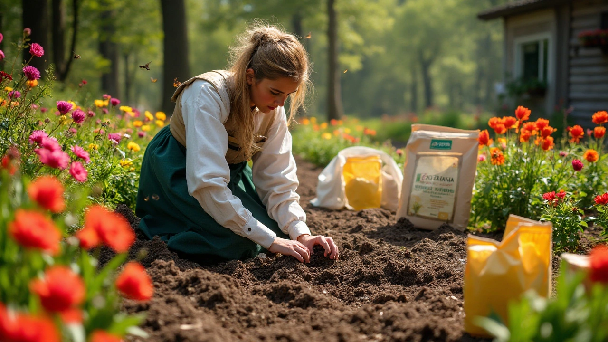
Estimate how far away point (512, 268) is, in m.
1.536
